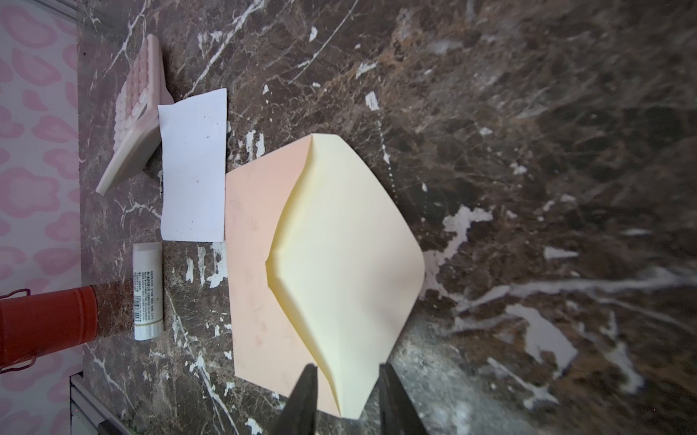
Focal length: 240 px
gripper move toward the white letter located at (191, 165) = 14.2 cm to the left, 2.6 cm up and 16.4 cm forward.
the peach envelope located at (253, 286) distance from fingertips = 12.0 cm.
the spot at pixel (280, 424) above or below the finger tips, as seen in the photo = Below.
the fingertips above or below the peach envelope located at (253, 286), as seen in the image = Below.
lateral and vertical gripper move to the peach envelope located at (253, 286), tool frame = 7.1 cm to the left and 4.3 cm down.
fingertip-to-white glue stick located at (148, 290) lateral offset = 21.1 cm to the left.
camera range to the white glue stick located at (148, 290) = 26.2 cm.
